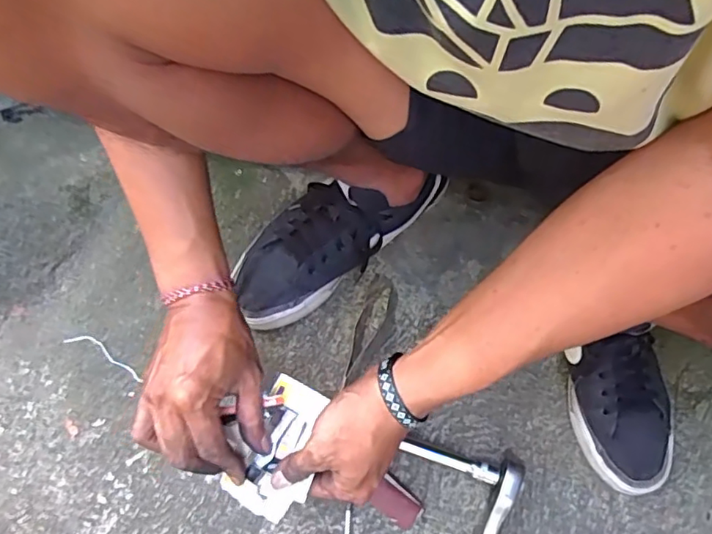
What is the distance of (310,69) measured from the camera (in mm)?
274

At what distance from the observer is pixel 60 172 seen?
0.67 meters

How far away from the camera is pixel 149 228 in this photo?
429 mm

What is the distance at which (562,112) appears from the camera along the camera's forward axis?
0.26 meters

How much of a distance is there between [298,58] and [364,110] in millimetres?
65

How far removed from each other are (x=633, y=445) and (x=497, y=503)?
145mm

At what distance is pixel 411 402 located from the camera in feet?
1.22

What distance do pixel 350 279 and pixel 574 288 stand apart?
30.3cm

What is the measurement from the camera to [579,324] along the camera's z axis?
12.83 inches

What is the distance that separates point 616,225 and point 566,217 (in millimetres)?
33

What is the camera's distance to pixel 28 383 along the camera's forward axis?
2.013 ft

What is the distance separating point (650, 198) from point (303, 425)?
290 mm

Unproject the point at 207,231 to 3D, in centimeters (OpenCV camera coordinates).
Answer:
(-10.8, -2.4, 42.8)

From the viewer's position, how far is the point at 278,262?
56.8 centimetres

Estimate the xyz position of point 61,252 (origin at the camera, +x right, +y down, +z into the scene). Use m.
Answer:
(-0.331, -0.013, 0.659)

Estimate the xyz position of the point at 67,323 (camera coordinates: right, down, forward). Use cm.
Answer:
(-32.0, 6.6, 64.2)

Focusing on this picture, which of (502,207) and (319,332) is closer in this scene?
(319,332)

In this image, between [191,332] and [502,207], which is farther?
[502,207]

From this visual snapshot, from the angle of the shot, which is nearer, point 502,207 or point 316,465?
point 316,465

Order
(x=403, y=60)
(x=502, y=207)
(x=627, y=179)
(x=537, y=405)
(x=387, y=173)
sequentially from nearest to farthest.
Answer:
(x=403, y=60), (x=627, y=179), (x=387, y=173), (x=537, y=405), (x=502, y=207)

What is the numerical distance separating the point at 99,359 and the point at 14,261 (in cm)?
14.5

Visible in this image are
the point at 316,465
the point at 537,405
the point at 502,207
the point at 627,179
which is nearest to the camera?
the point at 627,179

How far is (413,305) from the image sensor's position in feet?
1.92
